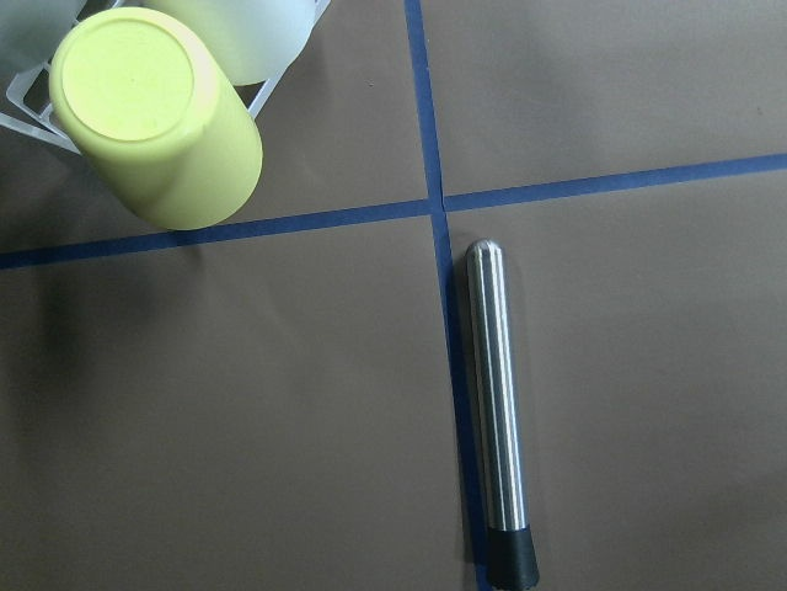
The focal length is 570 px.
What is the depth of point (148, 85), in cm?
19.8
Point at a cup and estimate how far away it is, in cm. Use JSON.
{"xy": [143, 99], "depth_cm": 19.8}
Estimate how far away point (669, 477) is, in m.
0.36
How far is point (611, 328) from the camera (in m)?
0.35
